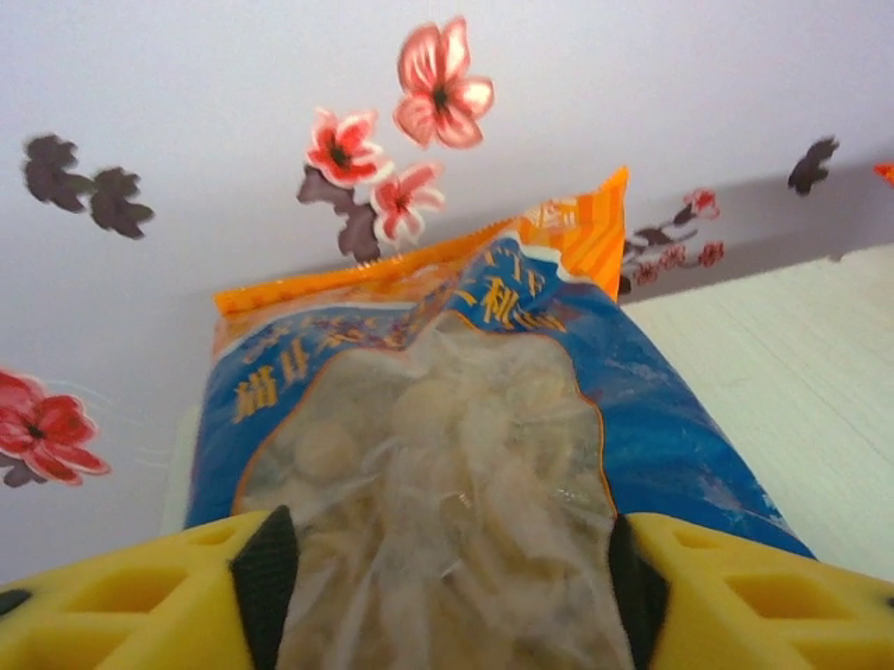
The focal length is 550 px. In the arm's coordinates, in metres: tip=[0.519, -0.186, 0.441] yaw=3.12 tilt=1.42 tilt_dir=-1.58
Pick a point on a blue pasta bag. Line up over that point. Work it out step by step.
Blue pasta bag: at (497, 327)
Spot straight below the gripper: (463, 583)
Error right in the picture ≈ 0.012 m
Error up in the picture ≈ 0.068 m
Picture right, in the arm's axes = (cos(yaw), sin(yaw)) = (cos(3.12), sin(3.12)) = (-1.000, 0.022)
Picture up, in the arm's axes = (-sin(yaw), cos(yaw)) = (-0.022, -1.000)
Move = error right · picture right + error up · picture up = 0.012 · (-1.000, 0.022) + 0.068 · (-0.022, -1.000) = (-0.013, -0.068) m
Target = tip + move = (0.519, -0.186) + (-0.013, -0.068) = (0.506, -0.254) m
Length of the move = √((-0.013)² + (-0.068)²) = 0.069 m
Lined up already (within 0.02 m)? 0.069 ≥ 0.02, so no
